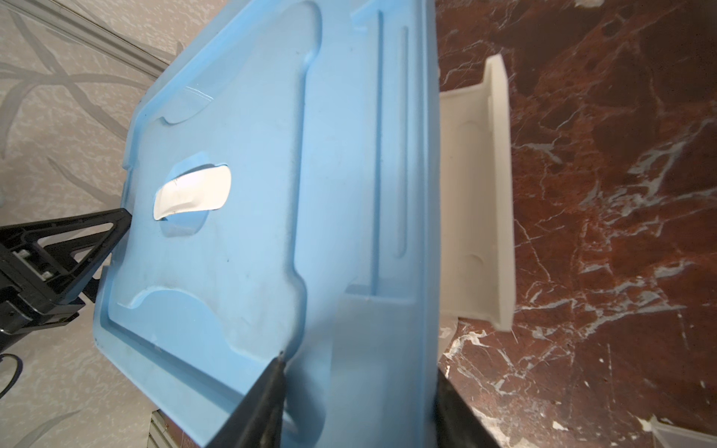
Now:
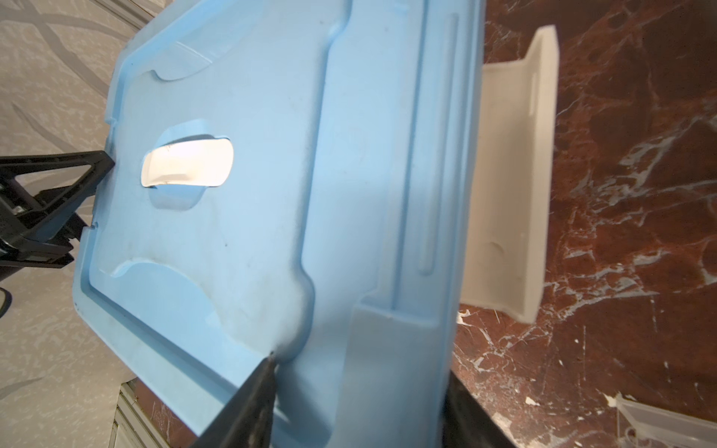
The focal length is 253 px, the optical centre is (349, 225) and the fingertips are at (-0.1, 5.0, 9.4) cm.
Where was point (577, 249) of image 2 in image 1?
[593, 263]
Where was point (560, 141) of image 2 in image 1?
[564, 153]
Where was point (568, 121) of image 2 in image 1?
[571, 132]
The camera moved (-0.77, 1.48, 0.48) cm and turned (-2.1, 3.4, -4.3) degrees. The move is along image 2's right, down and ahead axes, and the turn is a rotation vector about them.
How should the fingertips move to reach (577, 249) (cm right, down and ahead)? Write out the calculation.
Same point in image 1: (593, 263)
Lens distortion: small
Without the rotation = (593, 263) rotated by (2.1, -3.4, 4.3) degrees = (561, 268)
Shift in y = 268 - 249 = 19 px
Pixels from centre = 268 - 225 = 43 px
Depth = (focal length × move down - pixels from centre × move ahead) / shift = (253 × 1.48 - 43 × 0.48) / 19 = (374.44 - 20.64) / 19 = 353.8 / 19 = 18.6 cm
Right of the camera ≈ 16.9 cm
Down from the camera ≈ 1.6 cm
Offset = (right, down, depth) - fingertips = (16.9, 1.6, 18.6) - (-0.1, 5.0, 9.4) = (17.0, -3.4, 9.2) cm
Would closing now pinch that exact spot? no
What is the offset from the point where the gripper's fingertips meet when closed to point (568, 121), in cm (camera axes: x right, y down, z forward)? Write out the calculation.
Same point in image 1: (571, 132)
Lens distortion: small
Without the rotation = (571, 132) rotated by (2.1, -3.4, 4.3) degrees = (555, 142)
Shift in y = 142 - 121 = 21 px
Pixels from centre = 142 - 225 = -83 px
Depth = (focal length × move down - pixels from centre × move ahead) / shift = (253 × 1.48 - (-83) × 0.48) / 21 = (374.44 - (-39.84)) / 21 = 414.28 / 21 = 19.7 cm
Right of the camera ≈ 17.2 cm
Down from the camera ≈ -7.6 cm
Offset = (right, down, depth) - fingertips = (17.2, -7.6, 19.7) - (-0.1, 5.0, 9.4) = (17.3, -12.6, 10.3) cm
Would closing now pinch that exact spot? no
